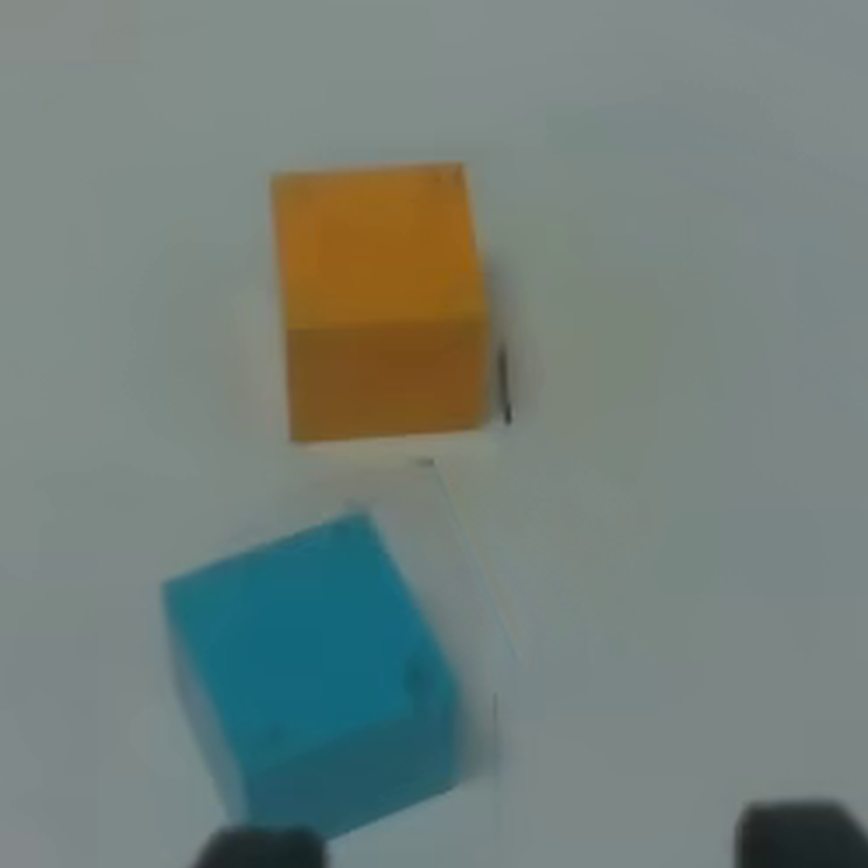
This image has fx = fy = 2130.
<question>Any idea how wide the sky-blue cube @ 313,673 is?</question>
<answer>1.7 inches</answer>
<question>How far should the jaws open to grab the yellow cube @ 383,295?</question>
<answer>1.5 inches</answer>
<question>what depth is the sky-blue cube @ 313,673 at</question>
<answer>14.5 inches</answer>
